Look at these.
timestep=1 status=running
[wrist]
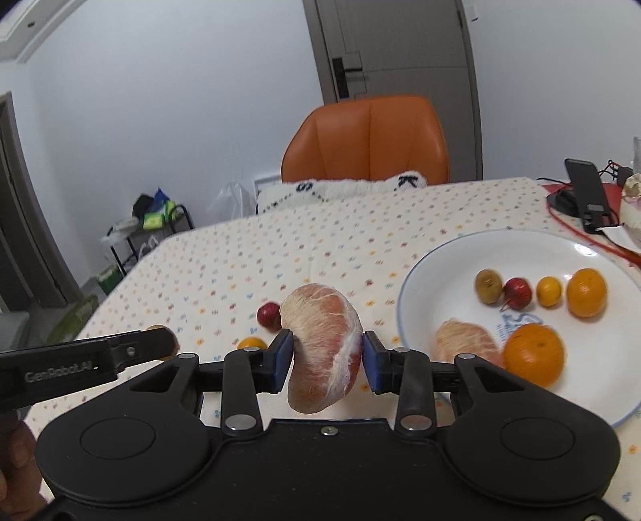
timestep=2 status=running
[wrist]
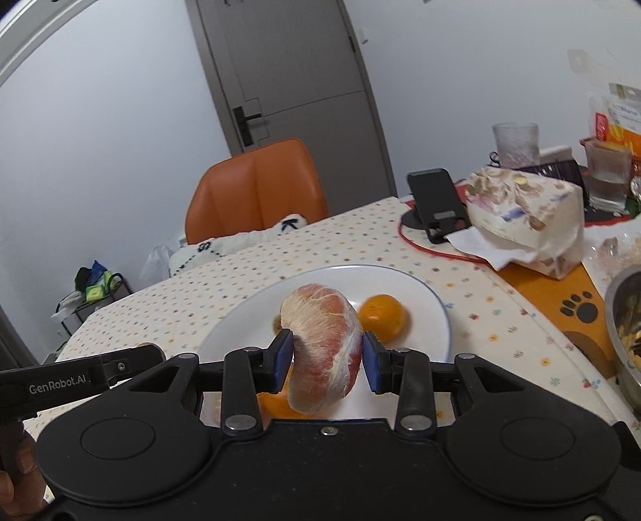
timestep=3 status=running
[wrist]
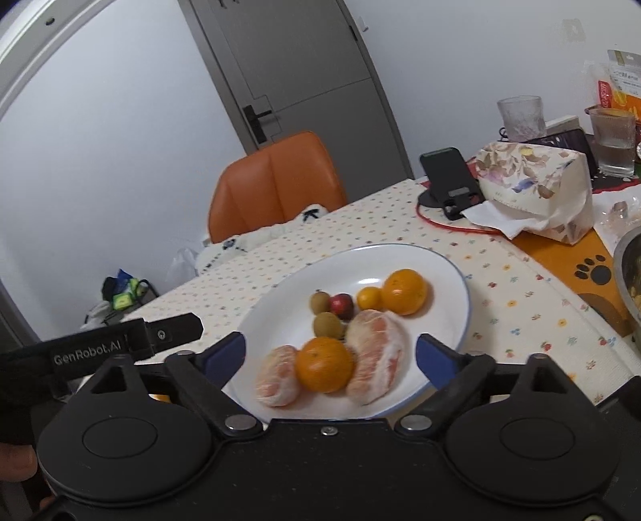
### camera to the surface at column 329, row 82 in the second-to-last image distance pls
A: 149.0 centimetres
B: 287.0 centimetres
A

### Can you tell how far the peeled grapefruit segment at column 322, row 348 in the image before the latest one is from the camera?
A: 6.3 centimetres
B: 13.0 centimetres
B

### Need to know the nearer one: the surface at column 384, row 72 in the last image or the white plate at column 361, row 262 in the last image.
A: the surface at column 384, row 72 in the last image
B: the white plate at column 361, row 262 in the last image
B

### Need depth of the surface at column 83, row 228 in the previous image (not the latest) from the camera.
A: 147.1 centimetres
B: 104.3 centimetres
A

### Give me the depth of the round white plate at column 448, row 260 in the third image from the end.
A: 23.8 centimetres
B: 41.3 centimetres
A

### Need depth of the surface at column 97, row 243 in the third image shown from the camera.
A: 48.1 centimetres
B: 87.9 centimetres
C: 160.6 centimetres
C

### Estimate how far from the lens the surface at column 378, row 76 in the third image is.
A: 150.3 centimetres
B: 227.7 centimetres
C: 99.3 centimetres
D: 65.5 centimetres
A

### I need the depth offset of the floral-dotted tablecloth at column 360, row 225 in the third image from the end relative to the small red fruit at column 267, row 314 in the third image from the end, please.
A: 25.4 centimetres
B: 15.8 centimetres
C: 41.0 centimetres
B

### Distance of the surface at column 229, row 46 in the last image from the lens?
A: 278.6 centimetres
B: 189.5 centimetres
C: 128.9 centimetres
C

